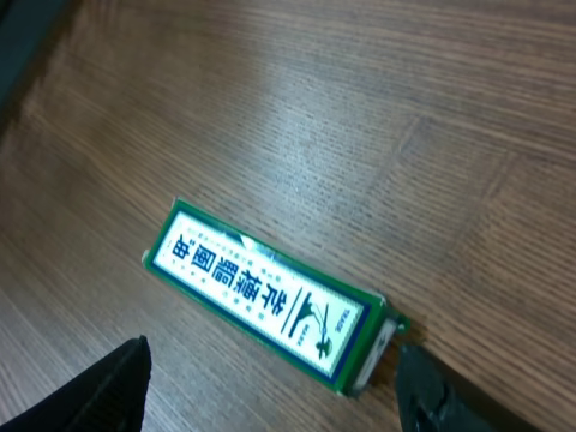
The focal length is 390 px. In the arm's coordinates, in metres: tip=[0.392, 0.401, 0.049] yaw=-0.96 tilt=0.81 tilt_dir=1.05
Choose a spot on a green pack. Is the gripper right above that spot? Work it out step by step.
Green pack: pixel (265, 294)
Spot straight below the gripper: (311, 351)
Offset right in the picture ≈ -0.015 m
Offset up in the picture ≈ 0.018 m
Picture right, in the arm's axes = (cos(yaw), sin(yaw)) = (cos(-0.96), sin(-0.96)) = (0.574, -0.819)
Picture up, in the arm's axes = (-sin(yaw), cos(yaw)) = (0.819, 0.574)
Move = offset right · picture right + offset up · picture up = -0.015 · (0.574, -0.819) + 0.018 · (0.819, 0.574) = (0.006, 0.023) m
New position = tip + move = (0.392, 0.401) + (0.006, 0.023) = (0.398, 0.424) m
Length of the move = √(0.006² + 0.023²) = 0.024 m
Lined up (within 0.02 m)? 0.024 ≥ 0.02, so no
